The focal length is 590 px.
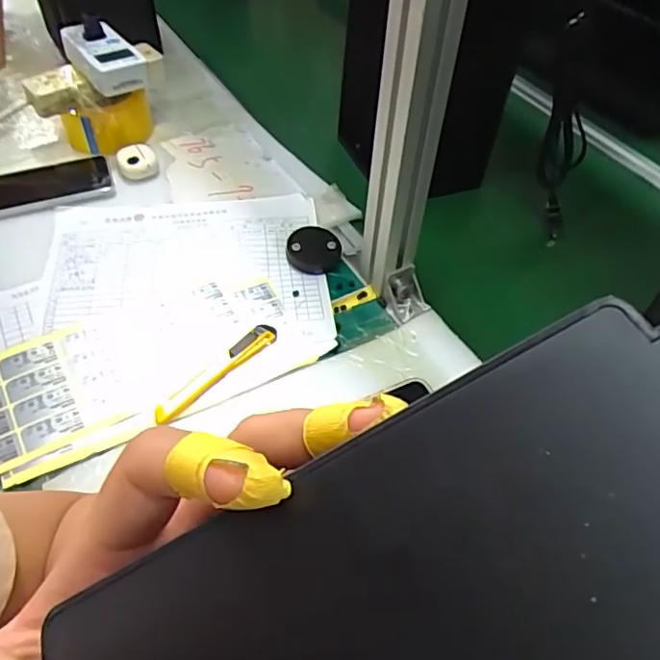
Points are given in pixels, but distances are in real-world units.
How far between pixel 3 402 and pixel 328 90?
47.38 inches

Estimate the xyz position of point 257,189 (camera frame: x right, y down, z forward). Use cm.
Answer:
(-8.9, -17.3, 72.3)

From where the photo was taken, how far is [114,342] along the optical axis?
0.567 m

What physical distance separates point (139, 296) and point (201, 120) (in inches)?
14.91

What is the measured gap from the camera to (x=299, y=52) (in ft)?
4.582

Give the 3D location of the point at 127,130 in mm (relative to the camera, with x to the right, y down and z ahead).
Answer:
(-265, -261, 771)

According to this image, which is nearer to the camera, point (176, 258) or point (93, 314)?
point (93, 314)

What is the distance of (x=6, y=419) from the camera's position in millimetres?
513

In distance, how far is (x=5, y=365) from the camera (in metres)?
0.545

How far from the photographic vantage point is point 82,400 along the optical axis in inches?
20.82

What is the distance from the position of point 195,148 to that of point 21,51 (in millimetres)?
382

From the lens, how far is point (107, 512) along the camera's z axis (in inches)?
5.48

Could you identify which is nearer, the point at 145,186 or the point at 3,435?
the point at 3,435

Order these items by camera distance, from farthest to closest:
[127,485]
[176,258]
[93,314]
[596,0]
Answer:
[596,0] > [176,258] > [93,314] > [127,485]

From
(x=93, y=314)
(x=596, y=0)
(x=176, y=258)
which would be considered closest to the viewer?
(x=93, y=314)

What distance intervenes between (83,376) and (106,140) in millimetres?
370

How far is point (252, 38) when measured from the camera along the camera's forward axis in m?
1.354

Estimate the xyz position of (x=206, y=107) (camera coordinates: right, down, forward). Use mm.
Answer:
(-182, -328, 867)

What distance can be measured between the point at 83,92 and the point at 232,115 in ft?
0.634

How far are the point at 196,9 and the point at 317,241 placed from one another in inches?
34.51

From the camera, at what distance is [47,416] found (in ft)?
1.692

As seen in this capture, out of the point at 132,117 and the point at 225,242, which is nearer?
the point at 225,242

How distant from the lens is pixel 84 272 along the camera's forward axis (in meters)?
0.623
